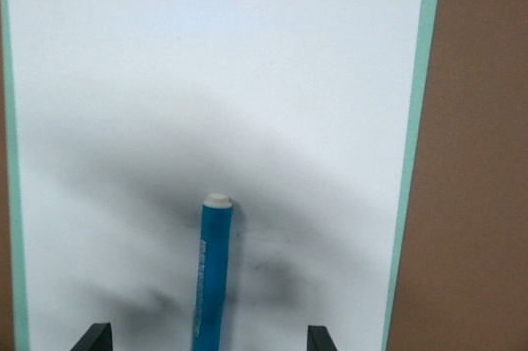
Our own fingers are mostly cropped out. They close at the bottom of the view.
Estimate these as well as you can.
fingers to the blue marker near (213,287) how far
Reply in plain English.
The blue marker near (213,287) lies roughly 2 inches from the fingertips.
